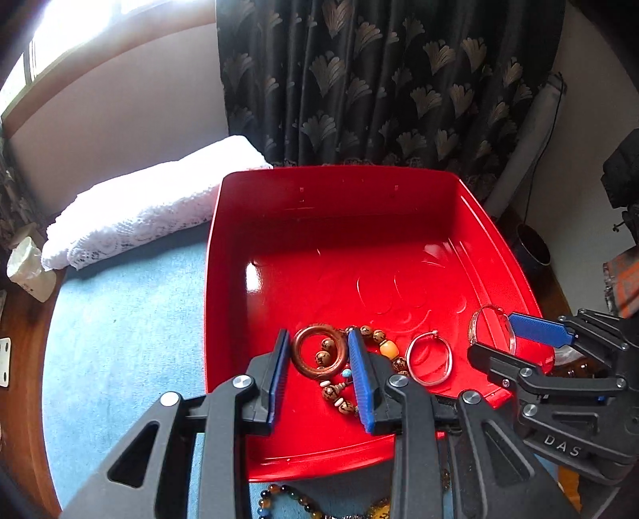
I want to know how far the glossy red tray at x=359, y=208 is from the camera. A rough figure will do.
26 centimeters.
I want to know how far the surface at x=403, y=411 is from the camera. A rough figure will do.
7 centimeters.
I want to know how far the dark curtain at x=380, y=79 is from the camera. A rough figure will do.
57 centimeters.
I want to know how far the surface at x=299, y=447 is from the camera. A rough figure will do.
14 centimeters.
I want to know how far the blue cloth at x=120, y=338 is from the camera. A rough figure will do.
17 centimeters.
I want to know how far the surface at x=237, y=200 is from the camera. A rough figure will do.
22 centimeters.
